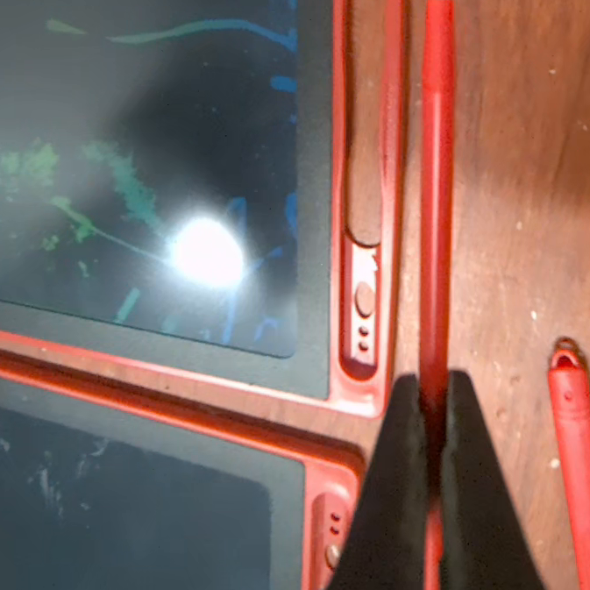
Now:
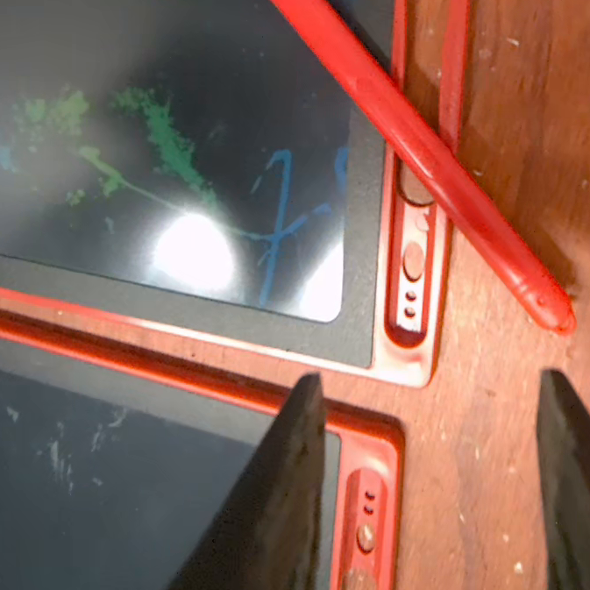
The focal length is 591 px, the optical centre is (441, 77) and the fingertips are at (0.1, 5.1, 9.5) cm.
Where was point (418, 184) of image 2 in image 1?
[365, 226]
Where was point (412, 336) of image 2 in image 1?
[366, 369]
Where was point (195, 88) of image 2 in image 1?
[155, 140]
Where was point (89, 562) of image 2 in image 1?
[81, 581]
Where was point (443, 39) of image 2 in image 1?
[381, 90]
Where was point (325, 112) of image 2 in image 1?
[275, 162]
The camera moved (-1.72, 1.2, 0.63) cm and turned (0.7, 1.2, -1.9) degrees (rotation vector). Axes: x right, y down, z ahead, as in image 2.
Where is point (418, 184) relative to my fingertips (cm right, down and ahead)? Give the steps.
Same point in image 1: (365, 226)
Lens distortion: small
Corrected for the turn = (365, 226) rotated by (-0.7, -1.2, 1.9) degrees = (347, 231)
Parallax in x = 347 - 418 = -71 px
Pixels from centre = 347 - 441 = -94 px
Depth = (focal length × move right - pixels from centre × move ahead) / parallax = (591 × (-1.72) - (-94) × 0.63) / (-71) = (-1016.52 - (-59.22)) / (-71) = -957.3 / (-71) = 13.5 cm
Right of the camera = (x - centre x) × depth / focal length = (418 - 441) × 13.5 / 591 = -0.5 cm
Down from the camera = (y - centre y) × depth / focal length = (184 - 77) × 13.5 / 591 = 2.4 cm
Offset = (right, down, depth) - fingertips = (-0.5, 2.4, 13.5) - (0.1, 5.1, 9.5) = (-0.6, -2.7, 4.0) cm
Between the fingers? no
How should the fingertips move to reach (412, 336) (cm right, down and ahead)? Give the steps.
Same point in image 1: (366, 369)
Lens distortion: small
Corrected for the turn = (366, 369) rotated by (-0.7, -1.2, 1.9) degrees = (343, 376)
Parallax in x = 343 - 412 = -69 px
Pixels from centre = 343 - 441 = -98 px
Depth = (focal length × move right - pixels from centre × move ahead) / parallax = (591 × (-1.72) - (-98) × 0.63) / (-69) = (-1016.52 - (-61.74)) / (-69) = -954.78 / (-69) = 13.8 cm
Right of the camera ≈ -0.7 cm
Down from the camera ≈ 5.7 cm
Offset = (right, down, depth) - fingertips = (-0.7, 5.7, 13.8) - (0.1, 5.1, 9.5) = (-0.8, 0.6, 4.3) cm
Between the fingers? no
